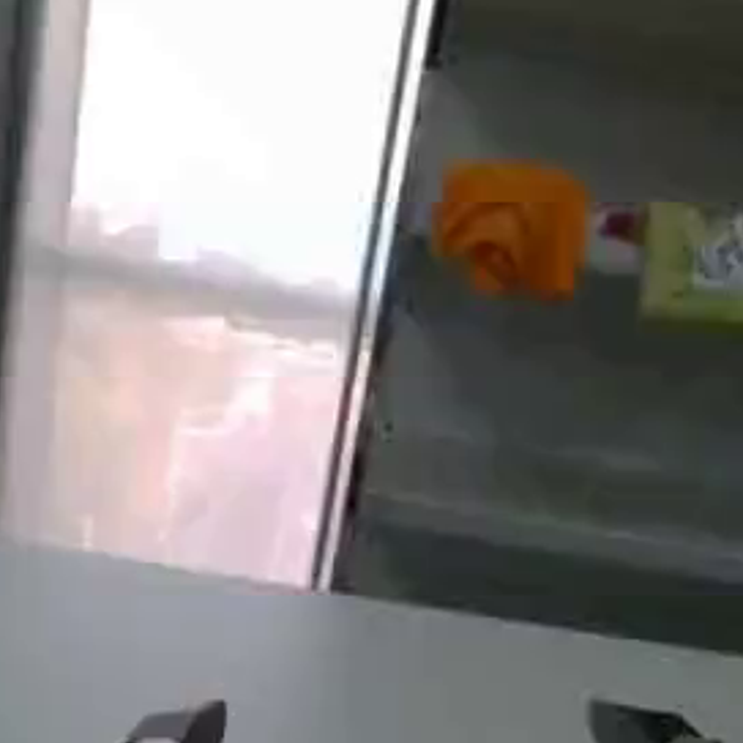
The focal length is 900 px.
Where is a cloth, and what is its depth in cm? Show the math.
Location: (509, 211)
Edge pixels: (432, 223), (585, 233)
Span in pixels = sqrt((585 - 432)^2 + (233 - 223)^2) = 153 px
True span ≈ 18.6 cm
Distance from the camera = focal length * true span / span in pixels = 900 * 18.6 / 153 = 109.4 cm
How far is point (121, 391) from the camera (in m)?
1.740
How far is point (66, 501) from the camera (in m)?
1.796
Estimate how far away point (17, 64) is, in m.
1.603
